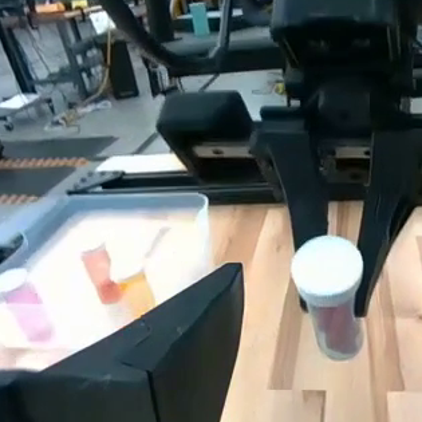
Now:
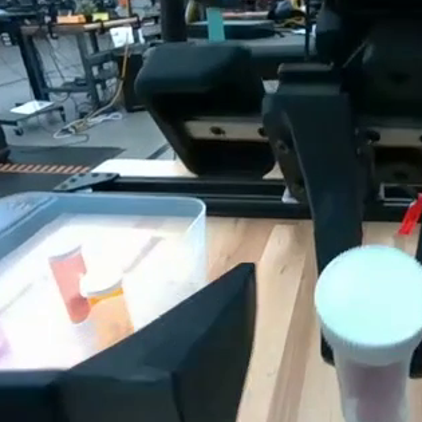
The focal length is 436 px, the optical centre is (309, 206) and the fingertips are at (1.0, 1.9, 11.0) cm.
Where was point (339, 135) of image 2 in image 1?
[305, 159]
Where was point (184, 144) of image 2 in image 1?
[192, 160]
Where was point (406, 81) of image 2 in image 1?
[349, 118]
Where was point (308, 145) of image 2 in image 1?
[284, 167]
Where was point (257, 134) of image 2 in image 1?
[247, 153]
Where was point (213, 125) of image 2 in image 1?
[214, 148]
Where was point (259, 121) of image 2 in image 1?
[248, 145]
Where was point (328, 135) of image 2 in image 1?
[297, 164]
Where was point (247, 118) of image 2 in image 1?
[239, 142]
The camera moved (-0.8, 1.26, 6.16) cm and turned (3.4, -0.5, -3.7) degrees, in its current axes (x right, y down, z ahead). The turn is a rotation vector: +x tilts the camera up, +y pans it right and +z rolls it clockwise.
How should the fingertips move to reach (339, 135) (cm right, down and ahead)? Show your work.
In image 1: (305, 159)
Lens distortion: small
Corrected for the turn = (305, 159) rotated by (-3.4, 0.5, 3.7) degrees = (311, 185)
Disparity in y = 185 − 135 = 50 px
Pixels from centre = 185 − 206 = -21 px
Depth = (focal length × move down − pixels from centre × move ahead) ÷ disparity = (436 × 1.26 − (-21) × 6.16) ÷ 50 = (549.36 − (-129.36)) ÷ 50 = 678.72 ÷ 50 = 13.6 cm
Right of the camera = (x − centre x) × depth ÷ focal length = (339 − 309) × 13.6 ÷ 436 = 0.9 cm
Down from the camera = (y − centre y) × depth ÷ focal length = (135 − 206) × 13.6 ÷ 436 = -2.2 cm
Offset = (right, down, depth) − fingertips = (0.9, -2.2, 13.6) − (1.0, 1.9, 11.0) = (-0.1, -4.1, 2.6) cm
Between the fingers? no
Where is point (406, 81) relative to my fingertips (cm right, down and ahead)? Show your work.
In image 1: (349, 118)
Lens distortion: small
Corrected for the turn = (349, 118) rotated by (-3.4, 0.5, 3.7) degrees = (357, 147)
Disparity in y = 147 − 81 = 66 px
Pixels from centre = 147 − 206 = -59 px
Depth = (focal length × move down − pixels from centre × move ahead) ÷ disparity = (436 × 1.26 − (-59) × 6.16) ÷ 66 = (549.36 − (-363.44)) ÷ 66 = 912.8 ÷ 66 = 13.8 cm
Right of the camera = (x − centre x) × depth ÷ focal length = (406 − 309) × 13.8 ÷ 436 = 3.1 cm
Down from the camera = (y − centre y) × depth ÷ focal length = (81 − 206) × 13.8 ÷ 436 = -4.0 cm
Offset = (right, down, depth) − fingertips = (3.1, -4.0, 13.8) − (1.0, 1.9, 11.0) = (2.1, -5.9, 2.8) cm
Between the fingers? no
